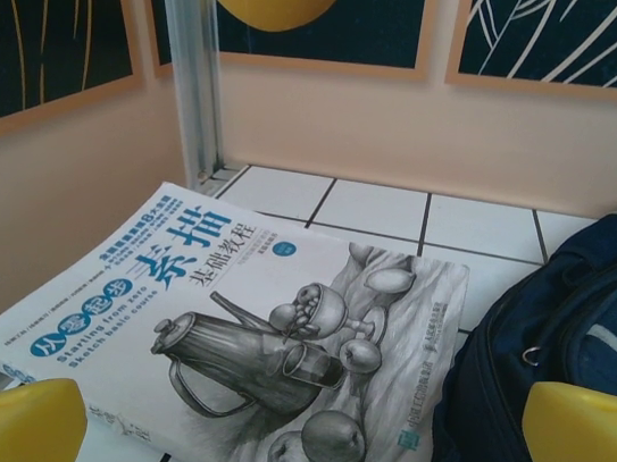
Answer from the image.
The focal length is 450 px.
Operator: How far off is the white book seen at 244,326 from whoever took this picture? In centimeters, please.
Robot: 27.0 cm
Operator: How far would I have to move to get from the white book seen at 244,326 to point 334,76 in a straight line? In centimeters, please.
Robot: 30.8 cm
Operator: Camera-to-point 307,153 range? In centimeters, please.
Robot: 52.4 cm
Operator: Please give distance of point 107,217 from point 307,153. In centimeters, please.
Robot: 23.3 cm
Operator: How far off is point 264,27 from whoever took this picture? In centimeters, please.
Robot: 47.4 cm
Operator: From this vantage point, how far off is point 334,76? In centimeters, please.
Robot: 47.5 cm
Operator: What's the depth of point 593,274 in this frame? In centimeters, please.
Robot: 28.9 cm
